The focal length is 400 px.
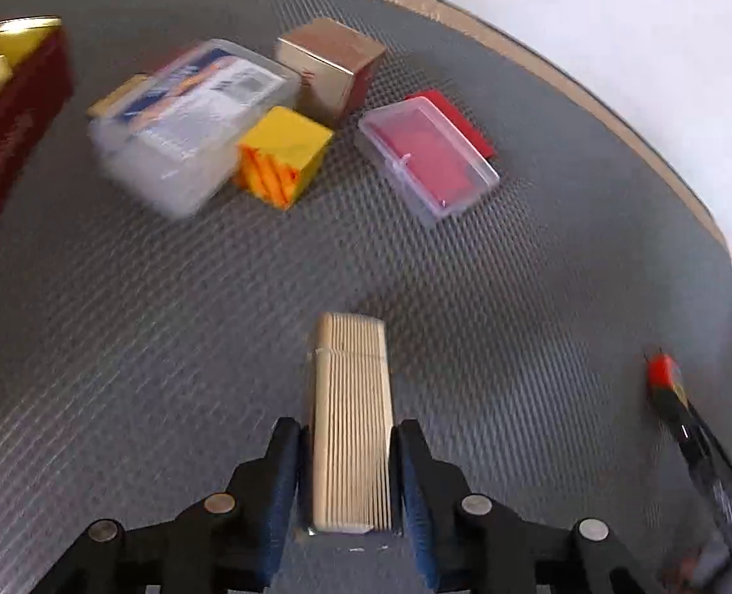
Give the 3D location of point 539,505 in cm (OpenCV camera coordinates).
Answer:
(10.2, 11.8, 18.9)

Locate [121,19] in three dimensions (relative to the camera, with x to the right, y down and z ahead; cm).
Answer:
(-16.9, -20.3, 18.9)

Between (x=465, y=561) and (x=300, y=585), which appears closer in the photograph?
(x=465, y=561)

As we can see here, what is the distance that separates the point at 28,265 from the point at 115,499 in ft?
0.347

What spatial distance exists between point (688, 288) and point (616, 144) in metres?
0.184

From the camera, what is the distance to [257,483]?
0.082 meters

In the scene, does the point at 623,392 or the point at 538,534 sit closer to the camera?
the point at 538,534

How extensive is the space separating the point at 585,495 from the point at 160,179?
296 millimetres

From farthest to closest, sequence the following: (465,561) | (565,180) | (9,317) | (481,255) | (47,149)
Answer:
(565,180), (481,255), (47,149), (9,317), (465,561)

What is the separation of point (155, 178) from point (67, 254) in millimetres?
51

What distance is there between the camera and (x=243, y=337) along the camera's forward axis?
0.507 feet

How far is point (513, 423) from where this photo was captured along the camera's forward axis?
19.6 centimetres

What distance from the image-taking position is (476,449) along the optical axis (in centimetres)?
18.3

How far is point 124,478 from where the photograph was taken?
11.9 cm

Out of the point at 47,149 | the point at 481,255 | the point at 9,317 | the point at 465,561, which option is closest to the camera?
the point at 465,561

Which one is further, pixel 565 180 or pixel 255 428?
pixel 565 180

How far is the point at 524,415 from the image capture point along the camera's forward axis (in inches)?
7.91

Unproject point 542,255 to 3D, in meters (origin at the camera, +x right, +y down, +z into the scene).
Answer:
(0.116, -0.028, 0.242)

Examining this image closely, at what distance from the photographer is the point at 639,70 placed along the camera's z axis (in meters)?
0.324

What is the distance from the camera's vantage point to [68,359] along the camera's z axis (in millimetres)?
124

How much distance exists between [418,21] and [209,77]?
220 millimetres

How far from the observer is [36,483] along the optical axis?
10.3cm

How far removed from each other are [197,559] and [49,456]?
10.9 cm
